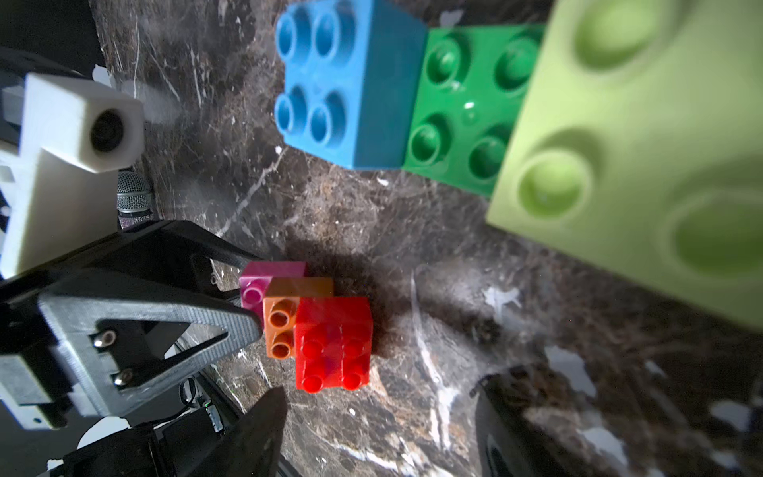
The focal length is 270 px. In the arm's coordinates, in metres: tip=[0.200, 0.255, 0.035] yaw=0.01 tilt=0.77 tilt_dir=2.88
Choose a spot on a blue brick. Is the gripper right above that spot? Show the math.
Blue brick: pixel (351, 47)
Going straight down, the gripper lands at: (420, 361)
Error right in the image ≈ 0.005 m, ignoring height (the point only appears left of the landing spot because of the viewpoint)
Error up in the image ≈ 0.097 m
Image right, in the arm's axes = (cos(yaw), sin(yaw)) = (cos(0.01), sin(0.01)) = (1.000, 0.010)
Image up, in the arm's axes = (-sin(yaw), cos(yaw)) = (-0.010, 1.000)
Move = error right · image right + error up · image up = 0.005 · (1.000, 0.010) + 0.097 · (-0.010, 1.000) = (0.004, 0.097) m
Target = tip + move = (0.200, 0.255) + (0.004, 0.097) = (0.204, 0.352) m
Length of the move = √(0.004² + 0.097²) = 0.097 m
Lined up (within 0.02 m)? 0.097 ≥ 0.02, so no
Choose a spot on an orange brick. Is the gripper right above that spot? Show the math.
Orange brick: pixel (287, 289)
Going straight down, the gripper lands at: (420, 361)
Error right in the image ≈ -0.056 m
Error up in the image ≈ 0.023 m
Image right, in the arm's axes = (cos(yaw), sin(yaw)) = (cos(0.01), sin(0.01)) = (1.000, 0.010)
Image up, in the arm's axes = (-sin(yaw), cos(yaw)) = (-0.010, 1.000)
Move = error right · image right + error up · image up = -0.056 · (1.000, 0.010) + 0.023 · (-0.010, 1.000) = (-0.056, 0.022) m
Target = tip + move = (0.200, 0.255) + (-0.056, 0.022) = (0.144, 0.277) m
Length of the move = √((-0.056)² + 0.022²) = 0.060 m
Lined up (within 0.02 m)? 0.060 ≥ 0.02, so no
